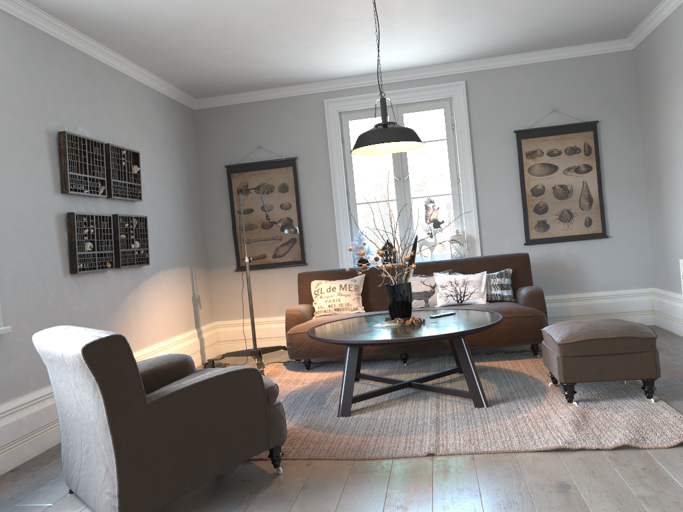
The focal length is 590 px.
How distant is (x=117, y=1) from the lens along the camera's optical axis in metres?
3.79

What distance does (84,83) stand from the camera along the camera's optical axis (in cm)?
436

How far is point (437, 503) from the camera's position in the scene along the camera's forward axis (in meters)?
2.33

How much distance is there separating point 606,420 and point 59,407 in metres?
2.72

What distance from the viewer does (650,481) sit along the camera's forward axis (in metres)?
2.35

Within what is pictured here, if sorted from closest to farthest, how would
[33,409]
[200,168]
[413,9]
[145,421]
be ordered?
[145,421], [33,409], [413,9], [200,168]

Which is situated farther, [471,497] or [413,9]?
[413,9]

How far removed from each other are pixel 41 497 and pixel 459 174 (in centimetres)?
453

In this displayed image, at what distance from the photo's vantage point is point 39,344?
2662 mm

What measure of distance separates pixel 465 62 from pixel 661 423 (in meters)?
3.99

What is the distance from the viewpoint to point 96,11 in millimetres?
3905

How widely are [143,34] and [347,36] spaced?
158cm

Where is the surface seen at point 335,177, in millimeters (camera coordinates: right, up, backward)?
(-59, 773, -6131)

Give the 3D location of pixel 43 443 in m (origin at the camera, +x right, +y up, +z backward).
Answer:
(-1.76, -1.13, -3.50)

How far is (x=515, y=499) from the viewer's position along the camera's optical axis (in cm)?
230

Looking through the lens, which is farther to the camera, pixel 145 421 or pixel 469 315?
pixel 469 315

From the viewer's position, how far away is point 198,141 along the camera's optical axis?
6375 millimetres

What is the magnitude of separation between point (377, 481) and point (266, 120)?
447cm

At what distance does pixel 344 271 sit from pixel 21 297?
283cm

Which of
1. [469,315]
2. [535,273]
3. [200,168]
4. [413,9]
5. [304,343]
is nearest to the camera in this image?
[469,315]

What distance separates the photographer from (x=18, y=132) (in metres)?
3.60

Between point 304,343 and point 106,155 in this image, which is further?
point 304,343

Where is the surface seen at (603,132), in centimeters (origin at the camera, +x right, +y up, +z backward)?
(254, 116, -573)
